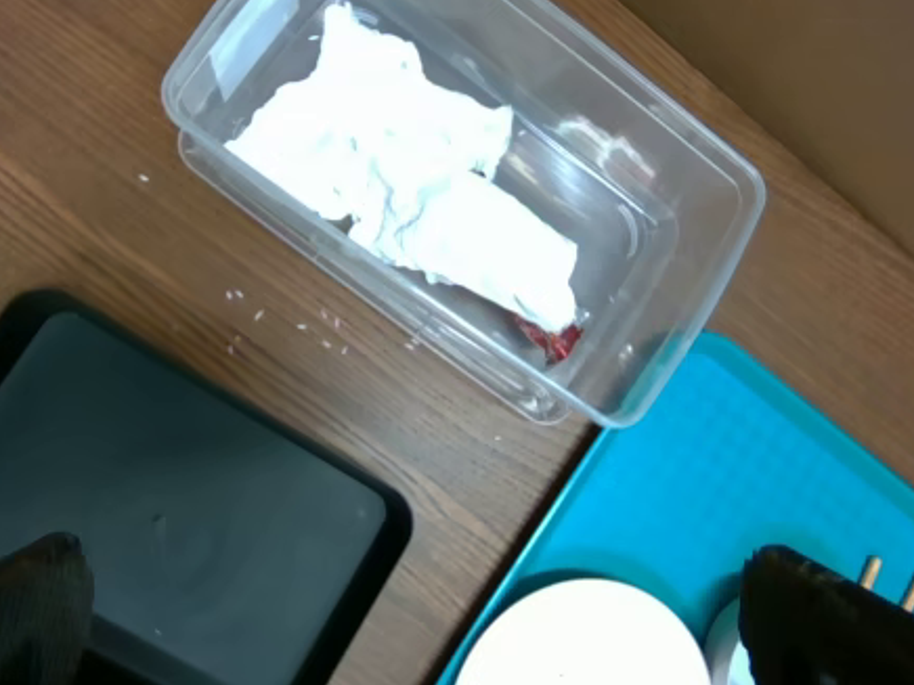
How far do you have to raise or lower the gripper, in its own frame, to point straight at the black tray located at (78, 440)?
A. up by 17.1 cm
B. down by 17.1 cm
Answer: B. down by 17.1 cm
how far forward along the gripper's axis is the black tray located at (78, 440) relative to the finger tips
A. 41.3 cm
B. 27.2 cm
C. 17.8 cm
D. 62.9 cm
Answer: B. 27.2 cm
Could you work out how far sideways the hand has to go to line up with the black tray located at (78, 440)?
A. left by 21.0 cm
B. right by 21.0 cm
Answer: A. left by 21.0 cm
